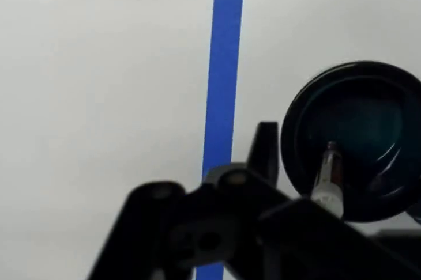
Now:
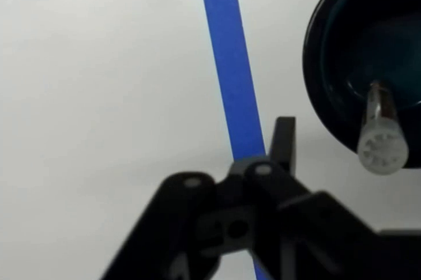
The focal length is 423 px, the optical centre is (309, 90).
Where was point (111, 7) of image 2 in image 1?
[134, 29]
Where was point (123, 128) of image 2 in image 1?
[116, 130]
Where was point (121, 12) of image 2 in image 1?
[142, 36]
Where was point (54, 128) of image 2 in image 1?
[56, 116]
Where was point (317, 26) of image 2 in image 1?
[300, 103]
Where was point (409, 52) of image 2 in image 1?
[364, 126]
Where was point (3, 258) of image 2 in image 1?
out of view
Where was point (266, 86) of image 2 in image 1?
[245, 124]
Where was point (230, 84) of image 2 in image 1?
[217, 115]
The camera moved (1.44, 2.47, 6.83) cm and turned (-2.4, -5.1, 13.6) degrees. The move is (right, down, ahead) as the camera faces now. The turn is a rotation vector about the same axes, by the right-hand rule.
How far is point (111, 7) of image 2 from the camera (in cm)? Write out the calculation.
Same point in image 1: (134, 29)
Lens distortion: small
Corrected for the turn = (134, 29) rotated by (2.4, 5.1, -13.6) degrees = (165, 51)
Shift in x = 165 − 111 = 54 px
Pixels from centre = 165 − 309 = -144 px
Depth = (focal length × move right − pixels from centre × move ahead) / shift = (423 × 1.44 − (-144) × 6.83) / 54 = (609.12 − (-983.52)) / 54 = 1592.64 / 54 = 29.5 cm
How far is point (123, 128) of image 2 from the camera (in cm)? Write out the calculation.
Same point in image 1: (116, 130)
Lens distortion: small
Corrected for the turn = (116, 130) rotated by (2.4, 5.1, -13.6) degrees = (172, 149)
Shift in x = 172 − 123 = 49 px
Pixels from centre = 172 − 309 = -137 px
Depth = (focal length × move right − pixels from centre × move ahead) / shift = (423 × 1.44 − (-137) × 6.83) / 49 = (609.12 − (-935.71)) / 49 = 1544.83 / 49 = 31.5 cm
